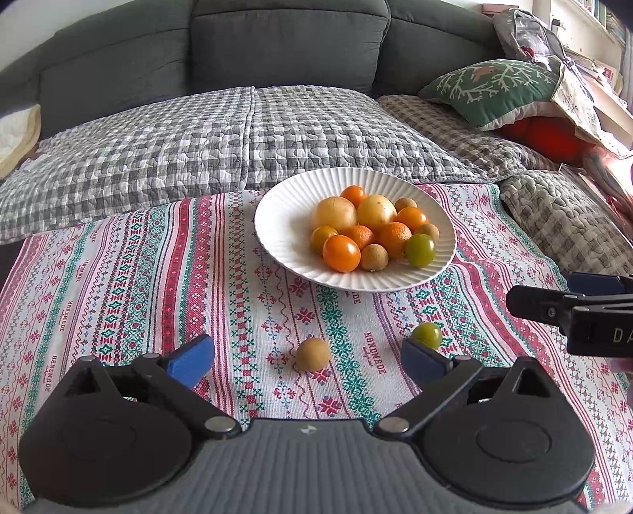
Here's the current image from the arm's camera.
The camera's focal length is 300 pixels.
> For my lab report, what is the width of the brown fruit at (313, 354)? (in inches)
1.1
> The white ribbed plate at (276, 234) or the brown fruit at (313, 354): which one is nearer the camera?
brown fruit
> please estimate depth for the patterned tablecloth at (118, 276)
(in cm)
28.3
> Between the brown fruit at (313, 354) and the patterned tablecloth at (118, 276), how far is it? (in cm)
23.5
